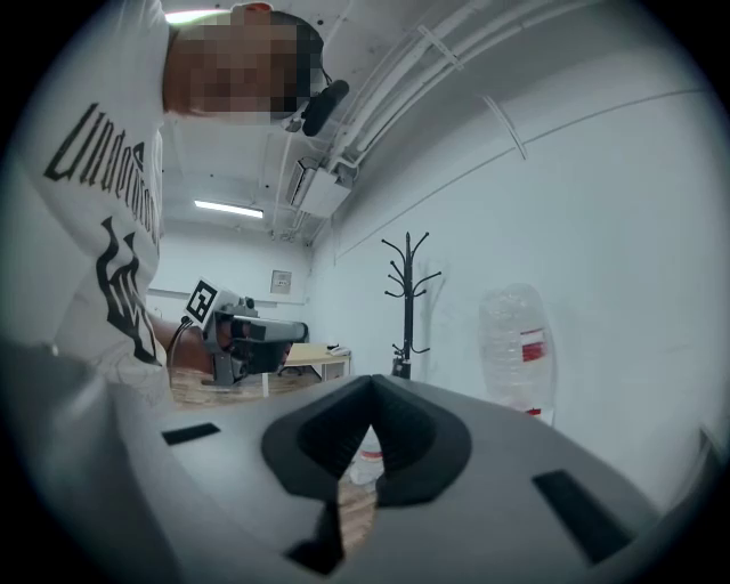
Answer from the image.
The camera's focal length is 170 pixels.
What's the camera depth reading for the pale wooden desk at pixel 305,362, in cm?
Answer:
171
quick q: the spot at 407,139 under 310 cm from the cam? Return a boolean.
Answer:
True
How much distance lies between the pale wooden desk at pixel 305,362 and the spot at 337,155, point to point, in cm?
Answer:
233
